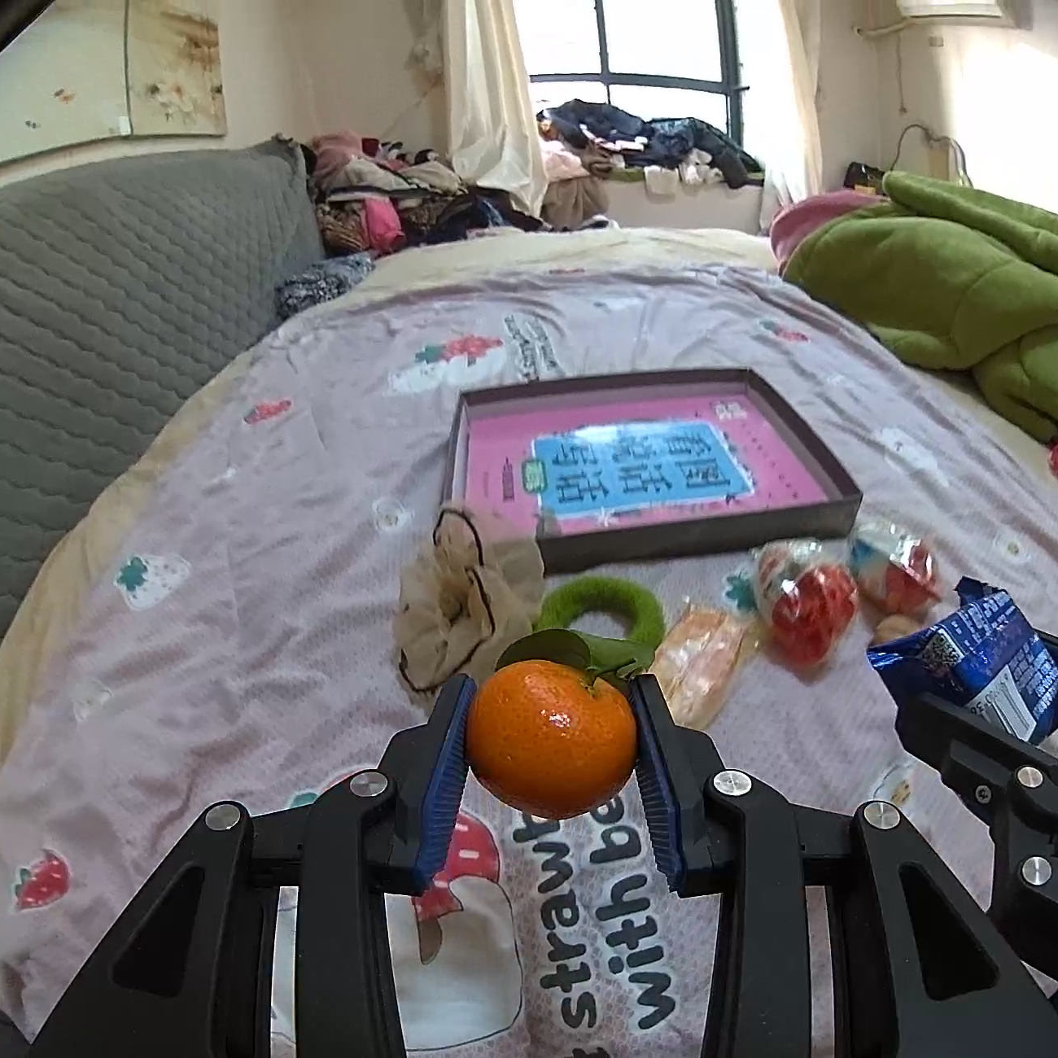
Depth estimate for the shallow dark box, please.
[A] 178 millimetres
[B] 385 millimetres
B
Quick check: width of the orange tangerine?
[A] 35 millimetres
[B] 119 millimetres
[C] 65 millimetres
[D] 19 millimetres
A
